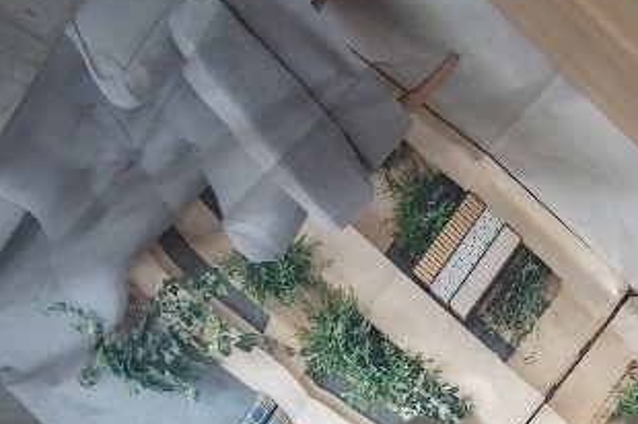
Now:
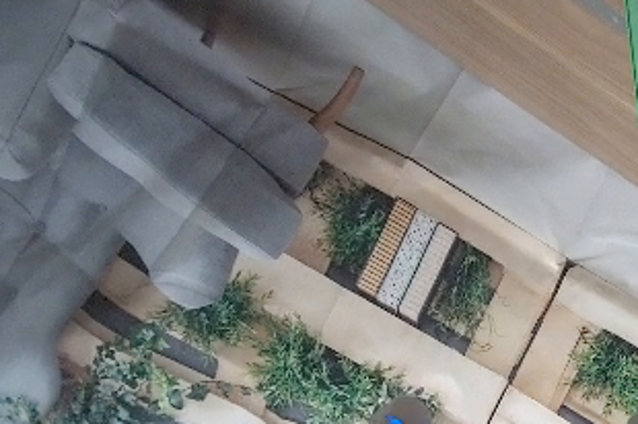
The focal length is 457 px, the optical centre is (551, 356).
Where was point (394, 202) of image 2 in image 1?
[464, 195]
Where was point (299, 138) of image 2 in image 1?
[385, 114]
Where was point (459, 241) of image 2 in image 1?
[522, 247]
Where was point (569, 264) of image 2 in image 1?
[630, 292]
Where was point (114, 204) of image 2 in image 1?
[205, 146]
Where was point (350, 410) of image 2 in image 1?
[384, 393]
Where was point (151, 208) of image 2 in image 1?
[237, 157]
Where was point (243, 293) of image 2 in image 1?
[305, 256]
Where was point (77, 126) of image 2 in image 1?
[186, 66]
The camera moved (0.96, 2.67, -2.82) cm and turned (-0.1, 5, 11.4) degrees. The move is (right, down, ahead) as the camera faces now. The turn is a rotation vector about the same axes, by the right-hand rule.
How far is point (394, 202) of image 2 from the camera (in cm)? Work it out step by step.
In image 1: (464, 195)
Lens distortion: small, but non-square pixels can throw off triangulation
Depth by eye ≈ 61.1 cm
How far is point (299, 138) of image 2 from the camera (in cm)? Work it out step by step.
In image 1: (385, 114)
Lens distortion: small, but non-square pixels can throw off triangulation
Depth by eye ≈ 62.7 cm
